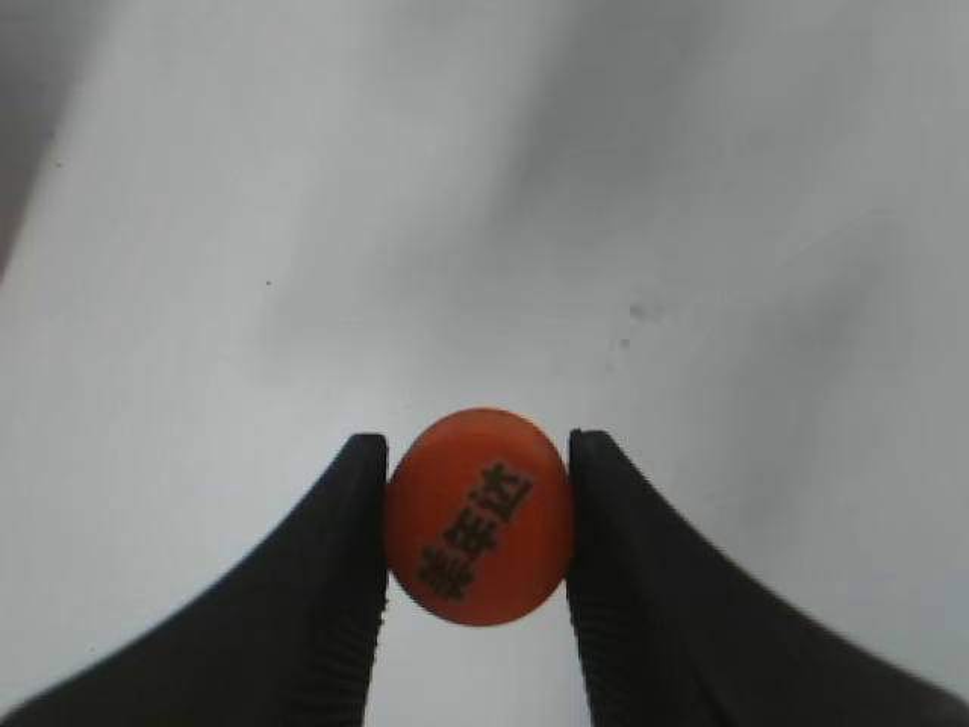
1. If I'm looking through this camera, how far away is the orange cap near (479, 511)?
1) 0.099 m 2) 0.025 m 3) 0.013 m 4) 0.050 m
1
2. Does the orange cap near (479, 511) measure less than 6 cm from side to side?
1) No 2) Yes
2
